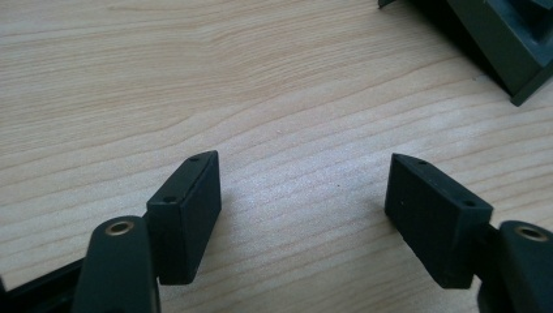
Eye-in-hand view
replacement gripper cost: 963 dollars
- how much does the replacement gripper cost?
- the replacement gripper costs 963 dollars.
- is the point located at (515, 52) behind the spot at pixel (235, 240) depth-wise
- Yes.
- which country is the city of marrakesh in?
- morocco
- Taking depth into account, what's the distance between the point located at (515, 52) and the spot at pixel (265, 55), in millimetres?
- Approx. 118 millimetres.
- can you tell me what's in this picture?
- two black gripper fingers are held open over a pale wood-look surface, with part of a dark angular object in the top right corner.
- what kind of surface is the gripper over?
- a light wood-grain tabletop
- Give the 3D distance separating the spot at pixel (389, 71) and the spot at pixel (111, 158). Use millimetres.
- Approx. 140 millimetres.
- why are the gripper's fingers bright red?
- they aren't red, they're black
